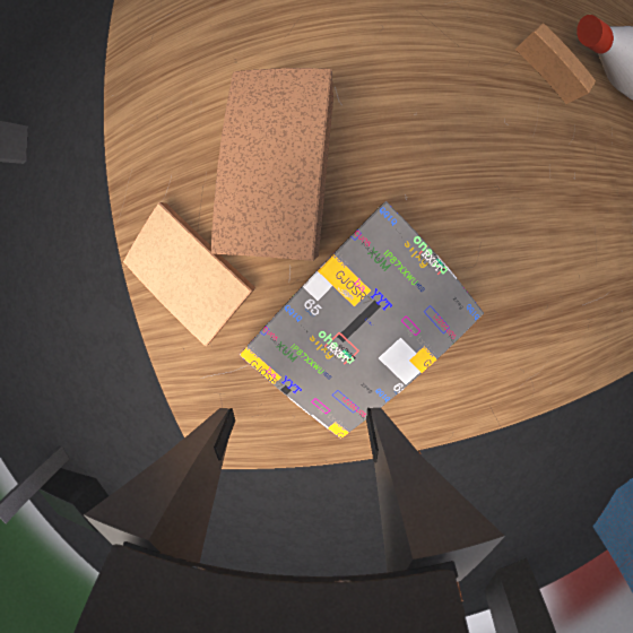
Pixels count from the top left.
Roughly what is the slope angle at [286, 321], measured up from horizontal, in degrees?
0
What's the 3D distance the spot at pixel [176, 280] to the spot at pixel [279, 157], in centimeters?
9.2
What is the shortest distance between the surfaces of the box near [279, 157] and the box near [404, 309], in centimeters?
0.5
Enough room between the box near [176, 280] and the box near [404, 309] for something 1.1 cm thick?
Yes.
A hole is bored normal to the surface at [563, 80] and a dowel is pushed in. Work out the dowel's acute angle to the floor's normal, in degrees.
90
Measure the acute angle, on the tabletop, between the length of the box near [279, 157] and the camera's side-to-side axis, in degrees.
85
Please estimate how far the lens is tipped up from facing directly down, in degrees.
16
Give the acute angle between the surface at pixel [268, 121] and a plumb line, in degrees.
90
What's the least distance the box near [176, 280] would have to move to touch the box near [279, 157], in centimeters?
0.8
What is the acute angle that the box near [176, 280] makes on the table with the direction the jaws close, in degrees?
45
